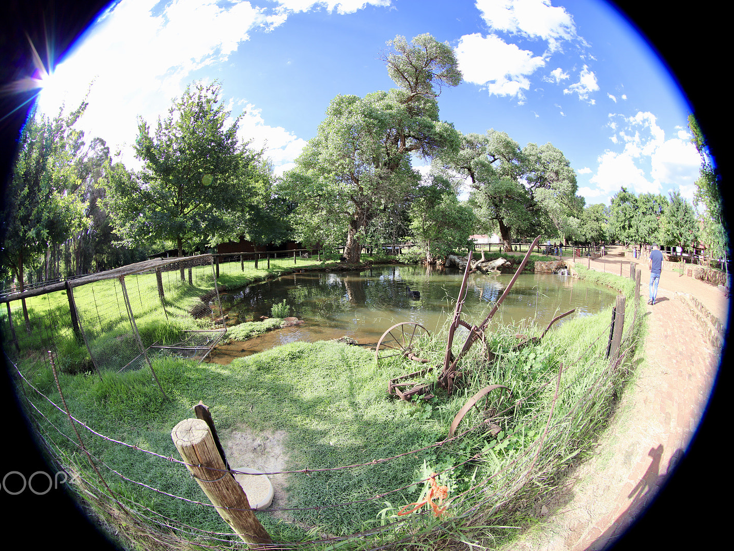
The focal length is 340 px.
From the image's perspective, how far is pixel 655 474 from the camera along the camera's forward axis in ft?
9.92

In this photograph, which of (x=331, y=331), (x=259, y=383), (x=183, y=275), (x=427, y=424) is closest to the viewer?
(x=427, y=424)

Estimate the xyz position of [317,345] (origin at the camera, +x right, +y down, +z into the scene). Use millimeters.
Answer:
(-1015, 1423, 7032)

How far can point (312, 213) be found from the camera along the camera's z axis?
20466 millimetres

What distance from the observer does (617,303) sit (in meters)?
4.64

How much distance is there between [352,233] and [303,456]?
19.6 metres

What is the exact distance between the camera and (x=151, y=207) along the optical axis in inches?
467

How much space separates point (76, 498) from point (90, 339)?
4.53 meters

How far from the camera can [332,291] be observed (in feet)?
48.7

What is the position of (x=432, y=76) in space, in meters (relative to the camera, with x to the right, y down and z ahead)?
(4.20, -12.89, 22.15)

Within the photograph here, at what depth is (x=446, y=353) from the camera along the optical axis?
15.2 ft

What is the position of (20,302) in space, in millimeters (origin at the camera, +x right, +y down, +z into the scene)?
(-9094, 704, 8937)

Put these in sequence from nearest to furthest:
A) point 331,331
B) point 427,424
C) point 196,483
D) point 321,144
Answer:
point 196,483, point 427,424, point 331,331, point 321,144

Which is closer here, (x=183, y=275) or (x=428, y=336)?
(x=428, y=336)

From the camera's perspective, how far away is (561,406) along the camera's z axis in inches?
155

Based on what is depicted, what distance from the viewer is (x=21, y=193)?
20.7ft

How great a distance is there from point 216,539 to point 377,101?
23.9 meters

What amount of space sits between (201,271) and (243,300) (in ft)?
14.1

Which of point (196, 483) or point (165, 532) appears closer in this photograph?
point (165, 532)

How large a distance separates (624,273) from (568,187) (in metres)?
12.0

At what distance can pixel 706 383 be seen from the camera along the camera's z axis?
178 inches

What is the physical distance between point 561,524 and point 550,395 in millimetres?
1917

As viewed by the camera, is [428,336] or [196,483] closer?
[196,483]
